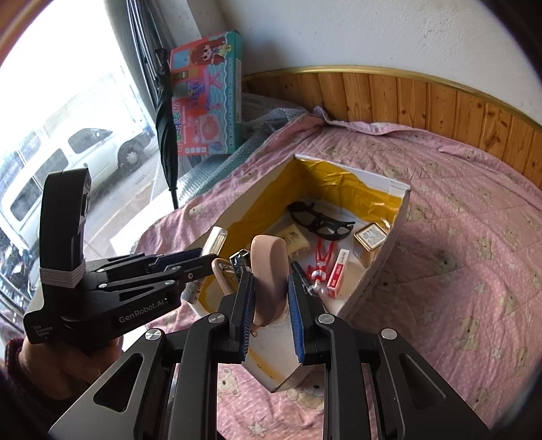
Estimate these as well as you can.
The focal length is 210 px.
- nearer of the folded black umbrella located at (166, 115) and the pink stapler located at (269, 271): The pink stapler.
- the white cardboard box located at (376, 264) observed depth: 0.20 m.
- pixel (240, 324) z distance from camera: 0.08 m.
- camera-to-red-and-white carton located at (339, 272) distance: 0.28 m.
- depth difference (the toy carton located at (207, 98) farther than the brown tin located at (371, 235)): 0.34 m.
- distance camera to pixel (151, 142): 3.58 m.
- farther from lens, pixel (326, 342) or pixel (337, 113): Pixel (337, 113).
